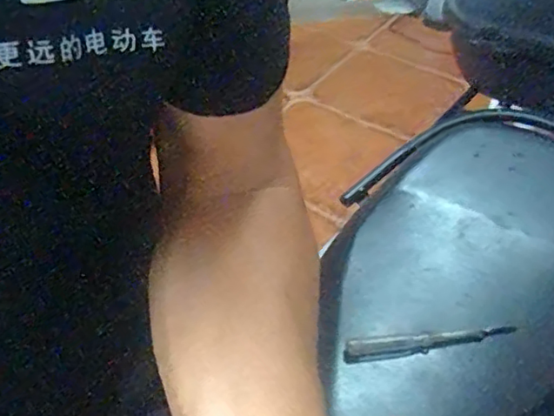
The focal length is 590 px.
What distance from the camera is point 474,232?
648 millimetres

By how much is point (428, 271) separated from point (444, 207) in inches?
3.55

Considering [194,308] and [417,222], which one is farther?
[417,222]

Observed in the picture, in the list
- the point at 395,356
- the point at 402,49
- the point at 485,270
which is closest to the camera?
the point at 395,356

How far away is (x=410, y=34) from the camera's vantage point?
8.261 feet

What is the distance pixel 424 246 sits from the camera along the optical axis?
2.122 ft

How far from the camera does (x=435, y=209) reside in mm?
675

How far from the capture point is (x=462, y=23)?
0.898 metres

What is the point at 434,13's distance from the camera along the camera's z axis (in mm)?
2435

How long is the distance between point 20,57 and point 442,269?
1.680 ft

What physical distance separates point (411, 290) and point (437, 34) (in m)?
2.028

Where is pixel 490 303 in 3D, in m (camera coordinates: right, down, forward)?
(0.213, 0.095, 0.592)

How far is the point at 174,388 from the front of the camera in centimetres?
26.9

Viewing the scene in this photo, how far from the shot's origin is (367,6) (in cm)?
270.9

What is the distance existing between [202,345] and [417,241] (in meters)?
0.425

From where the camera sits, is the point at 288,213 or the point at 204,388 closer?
the point at 204,388

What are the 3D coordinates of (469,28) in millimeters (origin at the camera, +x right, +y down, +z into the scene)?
(288, -269, 890)

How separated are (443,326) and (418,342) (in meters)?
0.030

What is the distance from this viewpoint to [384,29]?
2.585 meters

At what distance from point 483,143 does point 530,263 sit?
0.186 m

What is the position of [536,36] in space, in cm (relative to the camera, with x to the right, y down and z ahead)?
(35.5, -23.4, 81.3)

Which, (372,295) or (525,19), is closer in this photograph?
(372,295)

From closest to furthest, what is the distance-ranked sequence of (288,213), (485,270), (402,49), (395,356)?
(288,213) → (395,356) → (485,270) → (402,49)
